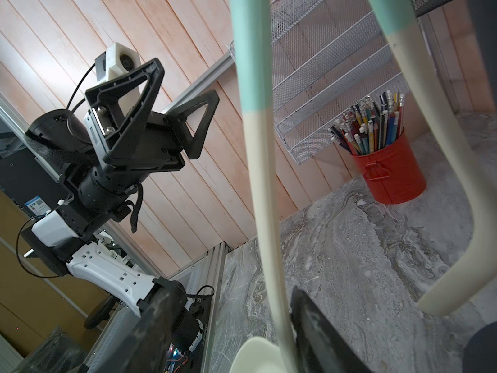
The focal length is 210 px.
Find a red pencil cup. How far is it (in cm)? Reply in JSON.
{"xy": [389, 168], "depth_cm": 37.9}
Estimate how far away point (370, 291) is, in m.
0.313
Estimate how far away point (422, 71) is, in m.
0.102
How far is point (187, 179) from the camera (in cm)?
66.7
